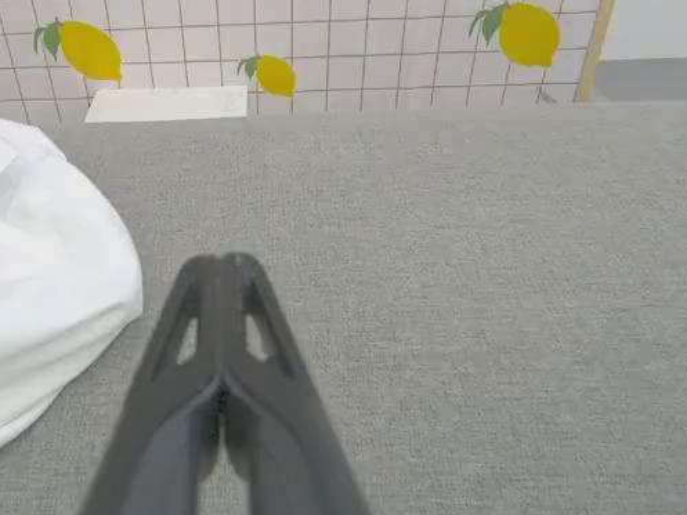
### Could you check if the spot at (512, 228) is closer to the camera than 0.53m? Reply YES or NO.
YES

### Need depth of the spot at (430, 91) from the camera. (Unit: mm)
I'd estimate 994mm.

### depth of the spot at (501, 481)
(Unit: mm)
Depth: 241mm.

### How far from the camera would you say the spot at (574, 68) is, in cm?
Estimated at 100cm.

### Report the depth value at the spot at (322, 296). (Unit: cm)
I'd estimate 30cm.

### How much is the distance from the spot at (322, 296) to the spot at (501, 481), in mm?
Best guess: 103mm.

